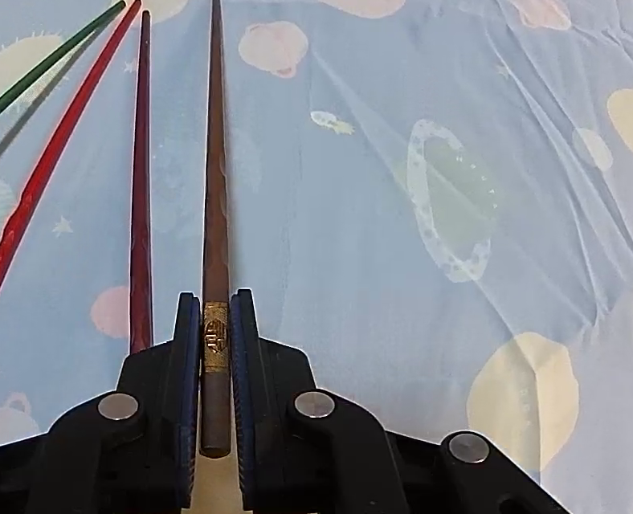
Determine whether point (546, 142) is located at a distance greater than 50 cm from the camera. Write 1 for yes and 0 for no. 0
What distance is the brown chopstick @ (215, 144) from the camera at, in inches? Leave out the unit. 7.6
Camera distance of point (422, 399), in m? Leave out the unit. 0.154
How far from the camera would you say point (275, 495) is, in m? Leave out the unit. 0.068
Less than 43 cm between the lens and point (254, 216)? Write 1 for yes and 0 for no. 1
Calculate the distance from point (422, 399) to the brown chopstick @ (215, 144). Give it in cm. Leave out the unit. 12.4
